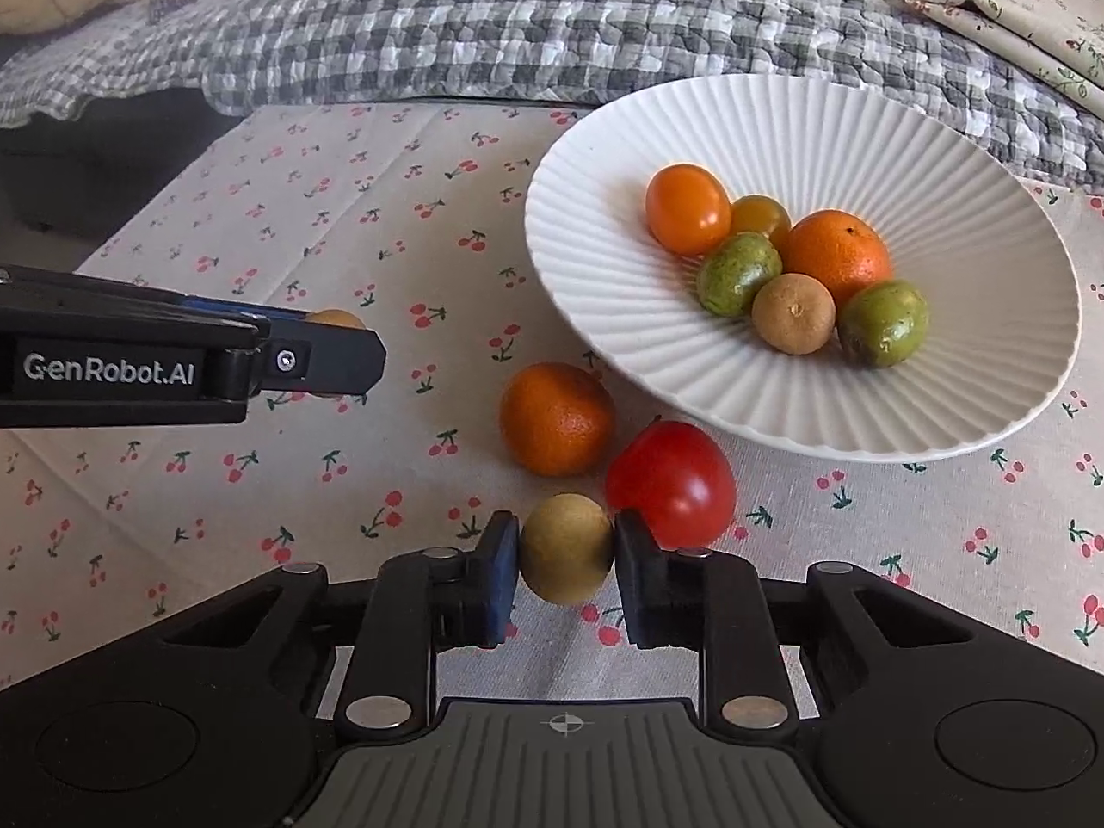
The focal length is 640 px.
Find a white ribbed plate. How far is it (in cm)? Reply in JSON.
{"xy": [961, 227], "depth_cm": 23.1}
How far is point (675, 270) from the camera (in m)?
0.238
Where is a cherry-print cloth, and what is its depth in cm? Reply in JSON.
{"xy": [1100, 534], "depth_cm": 16.2}
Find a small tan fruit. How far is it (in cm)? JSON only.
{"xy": [793, 309], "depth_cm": 19.8}
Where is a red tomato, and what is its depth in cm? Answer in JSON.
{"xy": [675, 476], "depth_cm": 17.1}
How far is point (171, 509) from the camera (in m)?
0.215
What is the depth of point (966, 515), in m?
0.178
